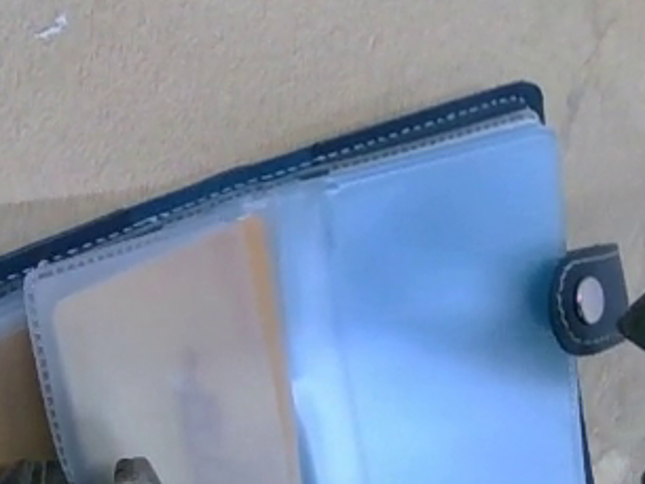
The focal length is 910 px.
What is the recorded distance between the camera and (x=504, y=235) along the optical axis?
203 millimetres

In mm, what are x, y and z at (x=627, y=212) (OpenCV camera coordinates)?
(84, -7, 282)

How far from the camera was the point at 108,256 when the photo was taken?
0.500ft

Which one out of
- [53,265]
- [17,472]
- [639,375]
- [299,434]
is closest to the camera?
[17,472]

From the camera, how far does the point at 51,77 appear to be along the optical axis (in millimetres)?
150

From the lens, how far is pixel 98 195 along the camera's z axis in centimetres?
15.9

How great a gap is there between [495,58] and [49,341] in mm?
135

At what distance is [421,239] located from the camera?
0.196 m

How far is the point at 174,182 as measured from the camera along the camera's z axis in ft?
0.558

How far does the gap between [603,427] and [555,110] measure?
0.336ft

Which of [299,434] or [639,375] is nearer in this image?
[299,434]

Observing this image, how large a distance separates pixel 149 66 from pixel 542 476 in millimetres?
126

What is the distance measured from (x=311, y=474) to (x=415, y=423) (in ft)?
0.085

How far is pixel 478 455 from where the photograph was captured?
0.207 metres

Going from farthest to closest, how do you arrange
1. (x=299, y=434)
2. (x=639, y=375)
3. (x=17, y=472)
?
(x=639, y=375) → (x=299, y=434) → (x=17, y=472)

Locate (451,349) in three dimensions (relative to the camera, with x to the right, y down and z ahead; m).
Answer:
(0.026, 0.023, 0.202)

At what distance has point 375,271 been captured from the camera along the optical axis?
192 mm

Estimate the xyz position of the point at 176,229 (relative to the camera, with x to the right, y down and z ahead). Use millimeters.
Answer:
(-27, -2, 164)

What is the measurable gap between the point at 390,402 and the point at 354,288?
0.027m

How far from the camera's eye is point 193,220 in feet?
0.549

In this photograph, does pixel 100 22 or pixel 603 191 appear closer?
pixel 100 22

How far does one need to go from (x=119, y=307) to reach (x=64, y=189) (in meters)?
0.023

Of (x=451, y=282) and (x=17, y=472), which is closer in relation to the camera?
(x=17, y=472)
